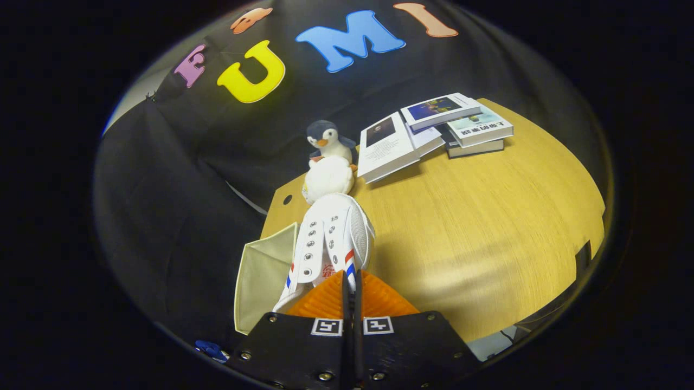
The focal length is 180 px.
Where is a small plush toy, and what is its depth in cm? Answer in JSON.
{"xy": [328, 179], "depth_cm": 49.2}
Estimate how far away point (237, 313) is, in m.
0.231
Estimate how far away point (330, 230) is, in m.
0.166
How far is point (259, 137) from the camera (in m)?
0.716
